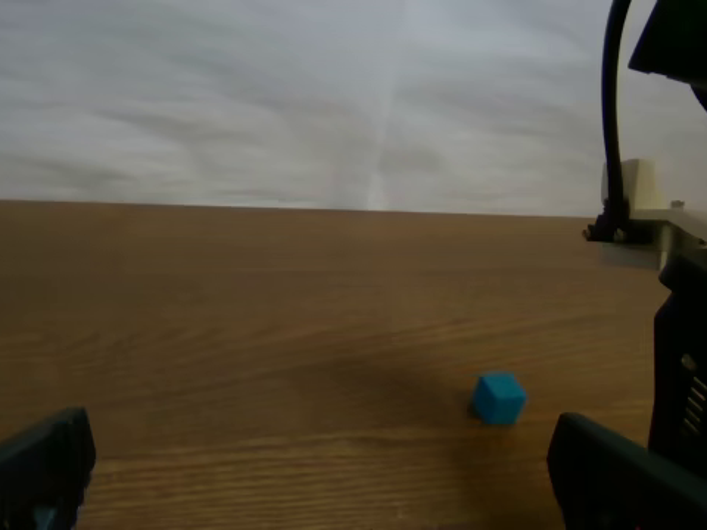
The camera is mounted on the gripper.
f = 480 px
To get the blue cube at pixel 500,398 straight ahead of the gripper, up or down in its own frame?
down
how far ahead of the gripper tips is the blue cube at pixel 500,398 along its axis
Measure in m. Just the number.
0.200
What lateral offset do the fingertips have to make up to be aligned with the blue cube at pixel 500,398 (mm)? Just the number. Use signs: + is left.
-120
